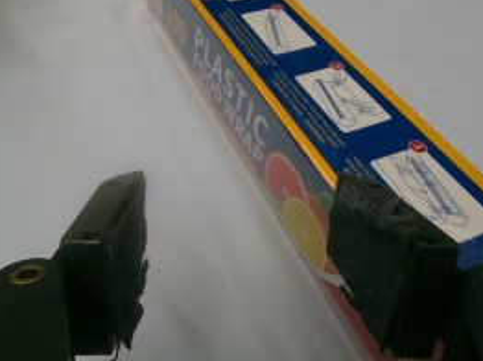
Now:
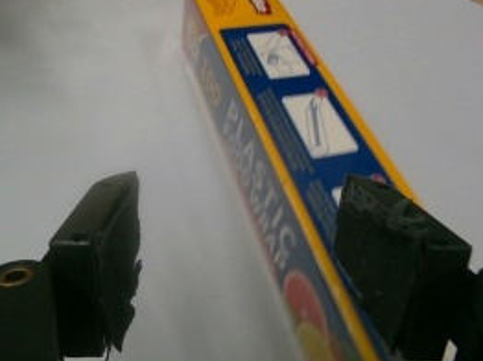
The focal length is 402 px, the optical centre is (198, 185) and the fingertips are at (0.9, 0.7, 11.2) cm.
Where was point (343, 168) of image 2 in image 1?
[304, 58]
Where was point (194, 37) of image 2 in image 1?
out of view
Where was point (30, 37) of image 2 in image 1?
[0, 17]
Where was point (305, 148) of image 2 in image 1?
[266, 48]
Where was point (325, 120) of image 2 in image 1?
[283, 27]
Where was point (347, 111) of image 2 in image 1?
[305, 19]
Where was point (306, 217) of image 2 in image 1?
[277, 103]
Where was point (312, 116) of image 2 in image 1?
[271, 25]
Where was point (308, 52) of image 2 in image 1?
out of view
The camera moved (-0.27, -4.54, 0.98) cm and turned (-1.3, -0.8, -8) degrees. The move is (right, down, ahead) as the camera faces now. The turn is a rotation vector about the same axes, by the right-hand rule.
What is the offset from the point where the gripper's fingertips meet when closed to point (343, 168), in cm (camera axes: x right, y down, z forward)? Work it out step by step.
In image 1: (304, 58)
Lens distortion: small
Without the rotation = (304, 58) rotated by (1.3, 0.8, 8) degrees = (328, 64)
Shift in y = 64 - 168 = -104 px
Pixels from centre = 64 - 185 = -121 px
Depth = (focal length * move down - pixels from centre * move ahead) / shift = (402 * (-4.54) - (-121) * 0.98) / (-104) = (-1825.08 - (-118.58)) / (-104) = -1706.5 / (-104) = 16.4 cm
Right of the camera = (x - centre x) * depth / focal length = (343 - 198) * 16.4 / 402 = 5.9 cm
Down from the camera = (y - centre y) * depth / focal length = (168 - 185) * 16.4 / 402 = -0.7 cm
From the fingertips = (right, down, depth) - fingertips = (5.9, -0.7, 16.4) - (0.9, 0.7, 11.2) = (5.0, -1.4, 5.2) cm
Is that point where the fingertips would close? no
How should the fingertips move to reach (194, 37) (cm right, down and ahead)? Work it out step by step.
In image 1: out of view, so can't triangulate
Depth by eye ~ 25.6 cm
Right of the camera = (x - centre x) * depth / focal length = (194 - 198) * 25.6 / 402 = -0.3 cm
Down from the camera = (y - centre y) * depth / focal length = (37 - 185) * 25.6 / 402 = -9.4 cm
From the fingertips = (right, down, depth) - fingertips = (-0.3, -9.4, 25.6) - (0.9, 0.7, 11.2) = (-1.2, -10.1, 14.4) cm
Is that point where the fingertips would close? no
